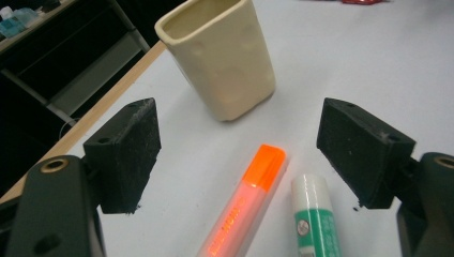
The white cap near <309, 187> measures 0.9 inches across.
